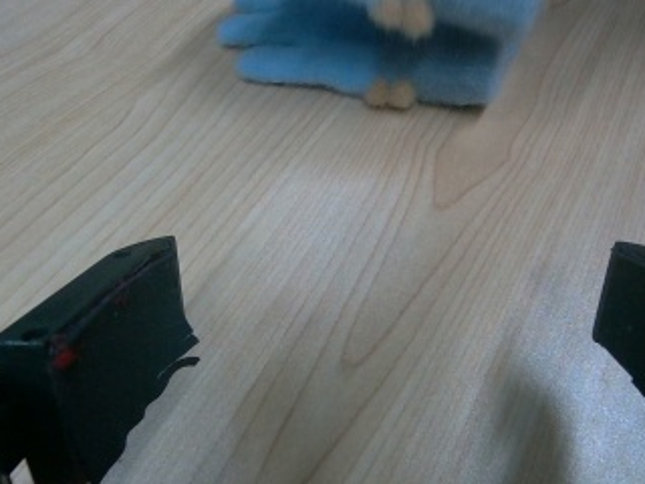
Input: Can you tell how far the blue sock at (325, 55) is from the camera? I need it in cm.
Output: Somewhere near 17.4 cm.
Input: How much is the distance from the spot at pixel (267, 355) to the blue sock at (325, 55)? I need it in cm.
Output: About 11.9 cm.
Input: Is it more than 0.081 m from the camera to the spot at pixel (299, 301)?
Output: yes
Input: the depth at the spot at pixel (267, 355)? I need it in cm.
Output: Approximately 11.9 cm.
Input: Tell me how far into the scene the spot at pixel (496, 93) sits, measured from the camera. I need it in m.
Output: The camera is 0.165 m from the spot at pixel (496, 93).
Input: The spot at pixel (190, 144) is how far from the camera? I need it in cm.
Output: About 16.7 cm from the camera.
